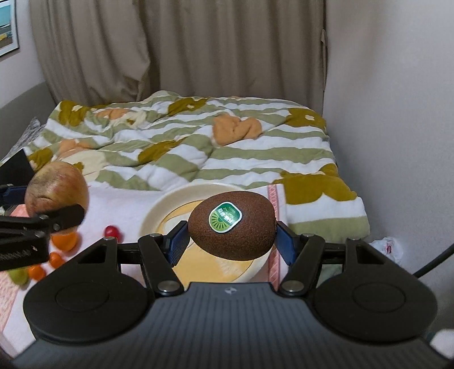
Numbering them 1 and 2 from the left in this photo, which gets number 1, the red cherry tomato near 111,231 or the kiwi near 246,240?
the red cherry tomato

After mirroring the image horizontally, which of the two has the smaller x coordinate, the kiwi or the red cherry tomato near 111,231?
the kiwi

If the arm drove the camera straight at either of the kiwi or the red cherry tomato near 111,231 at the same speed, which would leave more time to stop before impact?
the red cherry tomato

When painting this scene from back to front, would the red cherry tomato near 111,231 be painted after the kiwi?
no

